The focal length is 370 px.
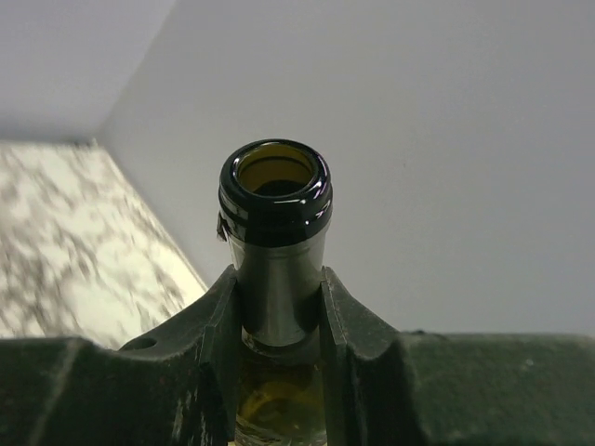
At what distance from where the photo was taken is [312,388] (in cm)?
13.4

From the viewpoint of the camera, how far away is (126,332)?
0.62 metres

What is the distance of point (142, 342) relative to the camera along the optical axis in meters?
0.07

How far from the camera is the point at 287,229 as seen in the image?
0.305 feet

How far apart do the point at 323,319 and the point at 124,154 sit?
910mm

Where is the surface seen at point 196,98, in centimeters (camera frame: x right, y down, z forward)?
(-22.2, -27.3, 77.6)

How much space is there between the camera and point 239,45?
2.365 ft

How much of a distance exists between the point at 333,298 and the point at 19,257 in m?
0.65

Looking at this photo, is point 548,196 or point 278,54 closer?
point 548,196

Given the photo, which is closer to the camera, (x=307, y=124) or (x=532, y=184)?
(x=532, y=184)

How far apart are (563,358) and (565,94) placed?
639 millimetres

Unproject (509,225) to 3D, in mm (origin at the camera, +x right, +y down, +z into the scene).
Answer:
(334, -1, 577)

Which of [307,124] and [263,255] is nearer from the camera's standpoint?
[263,255]

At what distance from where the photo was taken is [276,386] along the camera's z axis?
0.434ft

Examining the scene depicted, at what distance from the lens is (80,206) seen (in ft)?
2.36

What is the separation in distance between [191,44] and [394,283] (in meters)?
0.64

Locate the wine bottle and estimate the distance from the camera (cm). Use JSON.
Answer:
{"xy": [276, 200], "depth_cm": 9.0}

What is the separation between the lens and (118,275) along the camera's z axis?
0.68m
